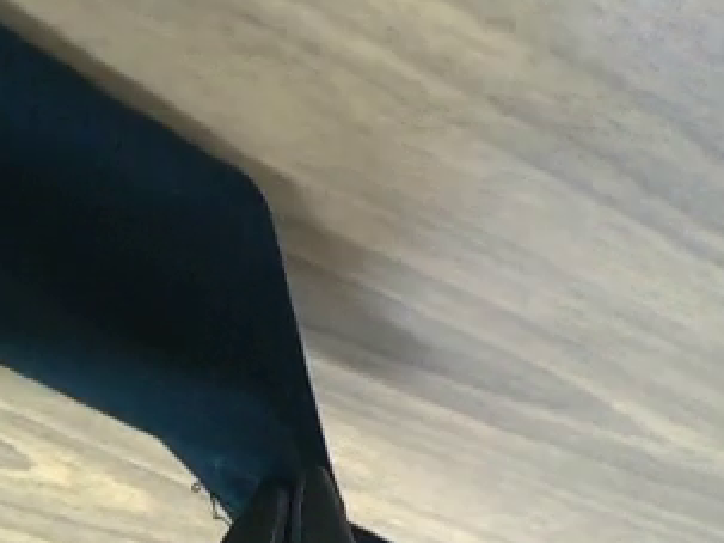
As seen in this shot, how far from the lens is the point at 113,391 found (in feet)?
0.61

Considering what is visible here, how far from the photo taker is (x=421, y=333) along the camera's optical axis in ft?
0.58

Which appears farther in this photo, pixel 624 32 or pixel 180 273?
pixel 180 273

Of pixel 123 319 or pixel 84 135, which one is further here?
pixel 123 319

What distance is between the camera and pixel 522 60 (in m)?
0.14

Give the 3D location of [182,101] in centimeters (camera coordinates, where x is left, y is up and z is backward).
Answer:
(2.8, 2.6, -14.8)

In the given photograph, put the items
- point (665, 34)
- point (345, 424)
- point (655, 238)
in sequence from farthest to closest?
1. point (345, 424)
2. point (655, 238)
3. point (665, 34)

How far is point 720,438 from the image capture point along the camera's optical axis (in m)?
0.19

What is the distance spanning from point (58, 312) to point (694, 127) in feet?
0.37

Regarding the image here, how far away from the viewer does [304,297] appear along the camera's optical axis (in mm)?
172

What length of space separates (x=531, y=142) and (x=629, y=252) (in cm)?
2.8

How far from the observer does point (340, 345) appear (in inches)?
7.03

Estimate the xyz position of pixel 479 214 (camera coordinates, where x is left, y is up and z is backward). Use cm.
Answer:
(-1.9, 0.9, -15.8)

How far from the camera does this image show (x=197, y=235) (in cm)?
16.0

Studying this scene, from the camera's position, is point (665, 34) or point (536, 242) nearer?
point (665, 34)

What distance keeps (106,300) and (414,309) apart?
0.183 ft

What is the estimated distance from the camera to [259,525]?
0.11 metres

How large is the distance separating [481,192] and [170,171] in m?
0.05

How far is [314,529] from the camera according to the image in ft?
0.37

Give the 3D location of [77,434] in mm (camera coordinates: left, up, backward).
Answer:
(61, -35, -200)

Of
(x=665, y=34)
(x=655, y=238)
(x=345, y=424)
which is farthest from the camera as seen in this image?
(x=345, y=424)

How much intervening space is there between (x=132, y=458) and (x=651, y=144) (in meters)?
0.12
